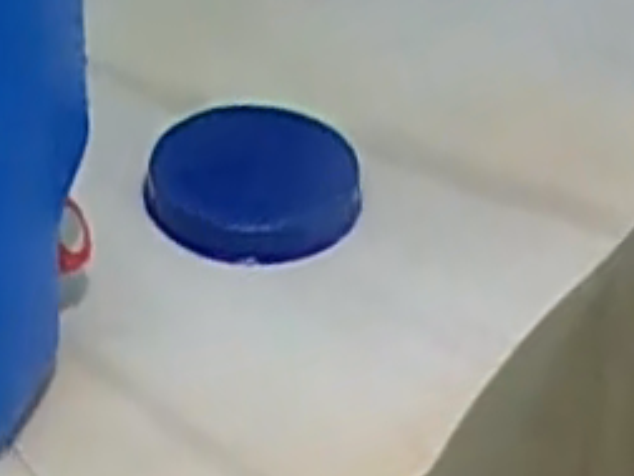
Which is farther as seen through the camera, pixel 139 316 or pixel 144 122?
pixel 144 122

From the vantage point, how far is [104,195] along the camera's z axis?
44.08 inches

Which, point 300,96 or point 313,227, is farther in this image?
point 300,96

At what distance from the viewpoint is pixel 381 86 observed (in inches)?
50.97

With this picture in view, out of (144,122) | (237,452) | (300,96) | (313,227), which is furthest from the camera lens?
(300,96)

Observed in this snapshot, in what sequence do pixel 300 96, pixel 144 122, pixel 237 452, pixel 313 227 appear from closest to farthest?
pixel 237 452
pixel 313 227
pixel 144 122
pixel 300 96

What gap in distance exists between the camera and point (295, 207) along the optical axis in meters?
0.789

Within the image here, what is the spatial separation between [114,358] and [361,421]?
0.435ft

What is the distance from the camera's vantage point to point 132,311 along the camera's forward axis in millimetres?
748

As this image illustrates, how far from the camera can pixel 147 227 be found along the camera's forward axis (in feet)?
2.603

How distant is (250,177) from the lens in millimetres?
797

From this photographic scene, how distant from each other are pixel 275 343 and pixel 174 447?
3.51 inches

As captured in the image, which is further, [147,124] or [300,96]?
[300,96]

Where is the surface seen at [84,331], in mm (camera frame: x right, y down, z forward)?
(-120, 48, 740)

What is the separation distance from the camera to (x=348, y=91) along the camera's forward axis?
1264 mm

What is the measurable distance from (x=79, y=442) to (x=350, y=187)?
8.53 inches

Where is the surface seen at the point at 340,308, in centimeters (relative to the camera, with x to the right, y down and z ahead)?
(1.3, 3.8, 78.2)

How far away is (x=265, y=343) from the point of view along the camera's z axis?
0.765m

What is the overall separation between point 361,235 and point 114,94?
302 mm

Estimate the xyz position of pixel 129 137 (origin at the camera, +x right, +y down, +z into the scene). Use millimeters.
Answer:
(-142, -76, 1082)

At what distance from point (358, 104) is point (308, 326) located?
1.776 feet

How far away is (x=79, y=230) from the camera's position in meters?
0.735

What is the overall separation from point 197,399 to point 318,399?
67mm
